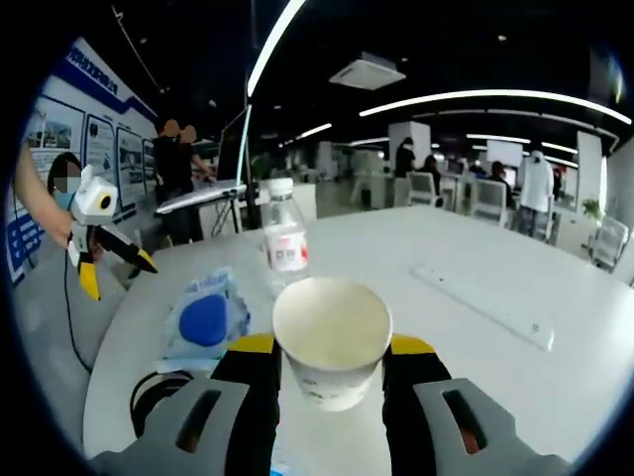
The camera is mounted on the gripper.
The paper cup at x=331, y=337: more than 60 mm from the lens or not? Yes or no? Yes.
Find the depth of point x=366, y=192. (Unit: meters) 4.695 m.
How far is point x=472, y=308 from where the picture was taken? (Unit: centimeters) 25.1 cm.
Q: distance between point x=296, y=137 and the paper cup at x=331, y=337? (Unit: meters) 5.274 m.
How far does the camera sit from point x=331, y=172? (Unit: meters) 5.012 m.
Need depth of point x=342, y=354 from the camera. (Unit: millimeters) 82 mm.
